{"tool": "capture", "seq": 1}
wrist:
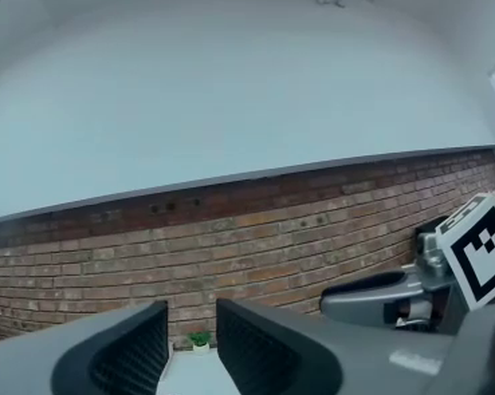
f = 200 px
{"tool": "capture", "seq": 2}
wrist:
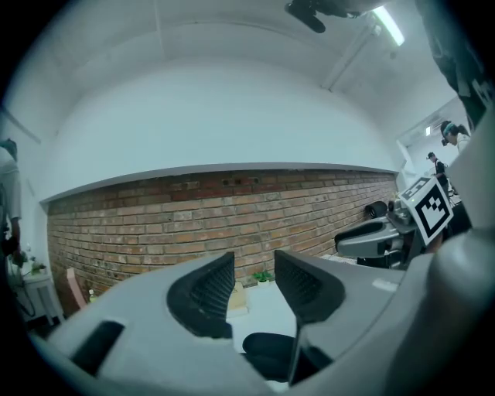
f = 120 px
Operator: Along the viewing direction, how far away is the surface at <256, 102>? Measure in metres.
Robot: 0.730
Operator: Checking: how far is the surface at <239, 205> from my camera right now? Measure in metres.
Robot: 0.681
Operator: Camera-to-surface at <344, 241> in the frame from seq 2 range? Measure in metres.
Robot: 0.152
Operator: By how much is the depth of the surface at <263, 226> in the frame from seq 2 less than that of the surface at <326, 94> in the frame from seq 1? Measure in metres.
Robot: 0.287
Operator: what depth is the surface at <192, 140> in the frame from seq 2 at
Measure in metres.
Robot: 0.561
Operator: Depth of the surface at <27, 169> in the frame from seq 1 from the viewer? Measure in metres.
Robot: 0.602
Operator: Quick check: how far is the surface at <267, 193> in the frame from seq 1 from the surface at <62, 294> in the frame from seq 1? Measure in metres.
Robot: 1.087
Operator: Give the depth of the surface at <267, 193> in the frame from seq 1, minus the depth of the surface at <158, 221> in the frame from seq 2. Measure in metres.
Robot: 0.376
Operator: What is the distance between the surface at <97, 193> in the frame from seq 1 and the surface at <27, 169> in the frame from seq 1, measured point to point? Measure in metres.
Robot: 0.469
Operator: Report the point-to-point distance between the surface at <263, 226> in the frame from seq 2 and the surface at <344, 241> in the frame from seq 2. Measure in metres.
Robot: 0.541
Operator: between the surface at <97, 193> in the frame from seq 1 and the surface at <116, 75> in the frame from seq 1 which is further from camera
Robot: surface at <116, 75> in the frame from seq 1
